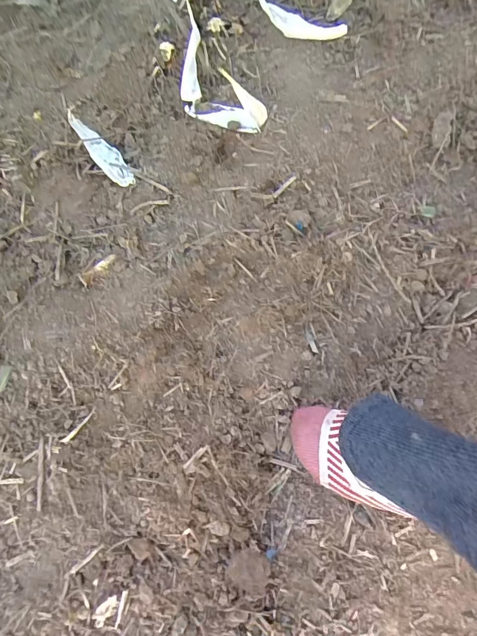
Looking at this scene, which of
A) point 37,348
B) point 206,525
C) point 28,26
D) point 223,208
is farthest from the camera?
point 28,26

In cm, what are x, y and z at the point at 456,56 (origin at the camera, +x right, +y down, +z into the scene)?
(33.6, -40.1, 60.5)

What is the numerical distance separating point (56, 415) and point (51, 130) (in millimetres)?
441

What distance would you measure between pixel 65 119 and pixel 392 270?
55.4 centimetres

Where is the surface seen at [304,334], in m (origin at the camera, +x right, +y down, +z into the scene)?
(0.086, 0.022, 0.517)

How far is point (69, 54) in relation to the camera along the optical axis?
643mm

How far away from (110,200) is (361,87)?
1.392 ft

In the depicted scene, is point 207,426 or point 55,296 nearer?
point 207,426

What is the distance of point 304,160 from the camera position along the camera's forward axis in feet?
1.893

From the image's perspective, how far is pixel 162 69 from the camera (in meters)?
0.638

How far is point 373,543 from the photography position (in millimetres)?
463

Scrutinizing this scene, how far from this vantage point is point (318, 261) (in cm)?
53.8

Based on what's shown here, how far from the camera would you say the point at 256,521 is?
0.463m

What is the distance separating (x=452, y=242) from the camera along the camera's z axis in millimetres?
553

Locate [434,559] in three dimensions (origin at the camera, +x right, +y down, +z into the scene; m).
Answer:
(0.232, 0.286, 0.467)

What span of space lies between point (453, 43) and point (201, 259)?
52.3cm

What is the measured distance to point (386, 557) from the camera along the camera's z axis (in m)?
0.461

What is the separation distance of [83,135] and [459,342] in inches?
25.29

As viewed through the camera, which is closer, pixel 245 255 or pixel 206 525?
pixel 206 525

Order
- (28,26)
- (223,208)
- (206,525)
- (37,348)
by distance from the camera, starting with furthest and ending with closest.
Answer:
(28,26) → (223,208) → (37,348) → (206,525)

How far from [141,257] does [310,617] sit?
0.489 m

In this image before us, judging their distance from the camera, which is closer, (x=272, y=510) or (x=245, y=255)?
(x=272, y=510)

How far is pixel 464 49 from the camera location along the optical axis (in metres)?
0.605
